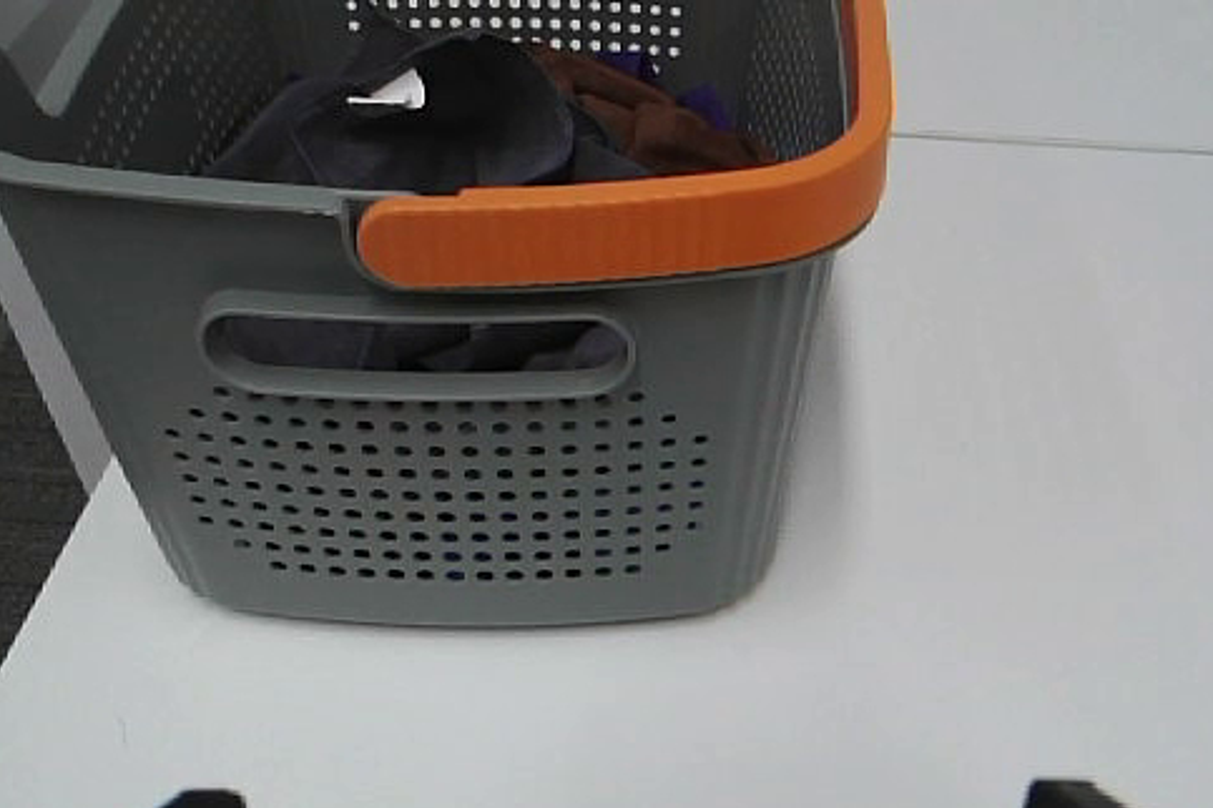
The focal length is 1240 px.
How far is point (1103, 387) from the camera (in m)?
0.559
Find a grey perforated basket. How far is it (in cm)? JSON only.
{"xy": [611, 490], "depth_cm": 39.7}
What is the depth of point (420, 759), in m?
0.422
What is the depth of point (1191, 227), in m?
0.647
